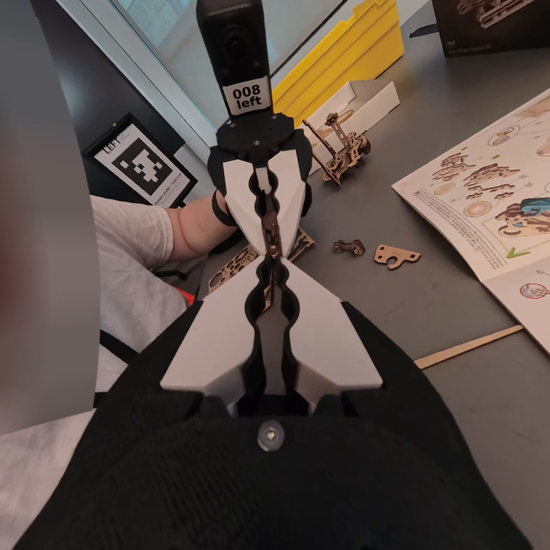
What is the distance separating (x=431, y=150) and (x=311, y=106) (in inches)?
13.70

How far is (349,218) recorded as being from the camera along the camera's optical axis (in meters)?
0.27

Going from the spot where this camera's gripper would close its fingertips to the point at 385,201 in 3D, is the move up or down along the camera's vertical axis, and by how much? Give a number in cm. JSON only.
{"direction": "up", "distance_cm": 6.6}

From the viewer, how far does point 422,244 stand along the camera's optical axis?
7.58 inches

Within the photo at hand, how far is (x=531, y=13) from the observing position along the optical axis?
223 mm

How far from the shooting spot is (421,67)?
0.38 meters

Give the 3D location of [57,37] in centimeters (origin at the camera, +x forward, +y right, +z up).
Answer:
(102.7, -97.0, 105.6)

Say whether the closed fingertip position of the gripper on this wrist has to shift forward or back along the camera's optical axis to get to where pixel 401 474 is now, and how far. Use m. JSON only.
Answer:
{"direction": "back", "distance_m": 0.109}

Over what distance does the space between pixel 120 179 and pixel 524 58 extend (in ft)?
3.23

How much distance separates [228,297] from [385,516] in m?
0.08

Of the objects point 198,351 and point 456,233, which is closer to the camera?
point 198,351

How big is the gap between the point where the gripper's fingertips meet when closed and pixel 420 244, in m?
0.13

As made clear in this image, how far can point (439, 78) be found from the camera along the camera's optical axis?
1.070 feet

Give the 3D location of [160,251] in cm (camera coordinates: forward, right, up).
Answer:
(41.2, -20.4, 4.3)

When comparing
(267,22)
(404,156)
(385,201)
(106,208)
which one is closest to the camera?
(385,201)

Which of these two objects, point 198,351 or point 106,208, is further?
point 106,208

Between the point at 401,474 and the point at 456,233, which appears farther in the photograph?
the point at 456,233

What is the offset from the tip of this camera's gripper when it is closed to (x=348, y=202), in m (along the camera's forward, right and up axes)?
(0.137, 0.094, 0.077)

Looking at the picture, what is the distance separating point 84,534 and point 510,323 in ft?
0.61

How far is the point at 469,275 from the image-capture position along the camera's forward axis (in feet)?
0.51

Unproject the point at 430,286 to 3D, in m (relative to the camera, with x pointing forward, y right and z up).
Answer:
(0.168, 0.113, -0.009)

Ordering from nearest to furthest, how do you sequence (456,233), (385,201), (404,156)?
(456,233) < (385,201) < (404,156)

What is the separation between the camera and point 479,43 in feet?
0.94

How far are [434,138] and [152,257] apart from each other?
44.3cm

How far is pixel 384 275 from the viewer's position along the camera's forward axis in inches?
7.77

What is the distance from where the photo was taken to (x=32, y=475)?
7.55 inches

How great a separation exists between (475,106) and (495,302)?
0.787 ft
